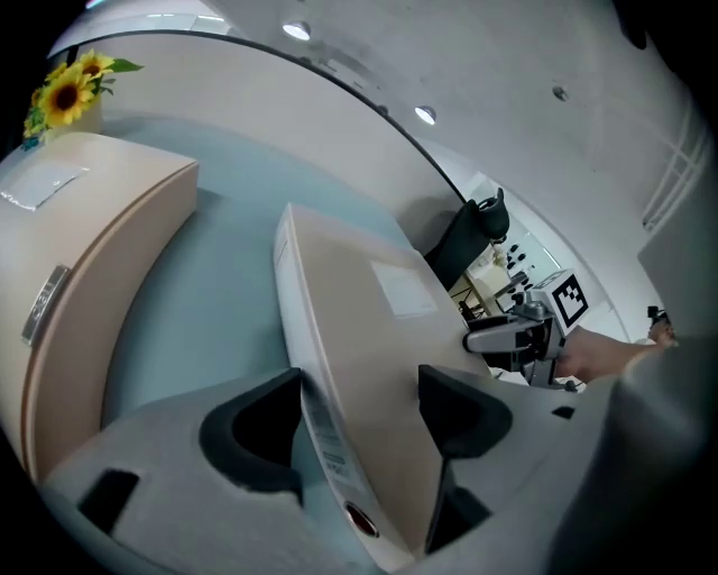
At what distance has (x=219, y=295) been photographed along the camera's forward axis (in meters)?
0.11

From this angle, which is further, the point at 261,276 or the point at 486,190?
the point at 486,190

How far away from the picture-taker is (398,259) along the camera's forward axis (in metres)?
0.16

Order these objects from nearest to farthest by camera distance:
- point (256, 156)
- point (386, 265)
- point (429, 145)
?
point (386, 265)
point (256, 156)
point (429, 145)

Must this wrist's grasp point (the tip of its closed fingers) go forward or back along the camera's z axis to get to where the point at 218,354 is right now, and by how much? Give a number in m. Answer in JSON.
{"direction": "back", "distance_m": 0.021}

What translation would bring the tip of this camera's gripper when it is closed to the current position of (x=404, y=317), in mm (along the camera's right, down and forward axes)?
(27, -28, 13)

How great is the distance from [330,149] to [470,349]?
0.59m

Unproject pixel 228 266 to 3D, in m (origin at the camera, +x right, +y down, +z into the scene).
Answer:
(-0.117, -0.016, 0.131)

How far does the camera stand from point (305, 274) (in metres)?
0.10

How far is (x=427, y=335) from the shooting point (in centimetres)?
12.6

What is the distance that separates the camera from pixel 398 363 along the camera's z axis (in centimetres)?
10.0

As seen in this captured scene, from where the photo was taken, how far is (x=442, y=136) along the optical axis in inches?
133.41

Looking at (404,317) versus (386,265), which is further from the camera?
(386,265)

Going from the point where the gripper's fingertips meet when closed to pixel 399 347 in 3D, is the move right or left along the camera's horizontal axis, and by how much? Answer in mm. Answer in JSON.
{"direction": "right", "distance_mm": 20}

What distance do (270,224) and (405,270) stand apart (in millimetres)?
177

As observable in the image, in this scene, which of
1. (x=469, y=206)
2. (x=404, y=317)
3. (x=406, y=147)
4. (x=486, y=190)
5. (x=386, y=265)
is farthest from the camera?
(x=486, y=190)

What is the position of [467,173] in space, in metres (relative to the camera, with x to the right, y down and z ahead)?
(2.528, -2.550, 3.064)

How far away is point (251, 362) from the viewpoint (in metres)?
0.10

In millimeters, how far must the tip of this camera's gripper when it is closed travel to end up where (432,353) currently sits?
50

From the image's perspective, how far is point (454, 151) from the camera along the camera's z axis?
320.6cm

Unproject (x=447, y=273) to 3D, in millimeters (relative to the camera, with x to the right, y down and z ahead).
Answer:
(448, -53, 784)

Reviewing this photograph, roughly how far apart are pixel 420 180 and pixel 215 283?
0.70m

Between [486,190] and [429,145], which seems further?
[429,145]

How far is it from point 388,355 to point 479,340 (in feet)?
0.44

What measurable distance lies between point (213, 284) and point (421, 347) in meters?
0.17

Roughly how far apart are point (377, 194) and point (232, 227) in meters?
0.56

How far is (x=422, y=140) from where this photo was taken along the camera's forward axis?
4008 millimetres
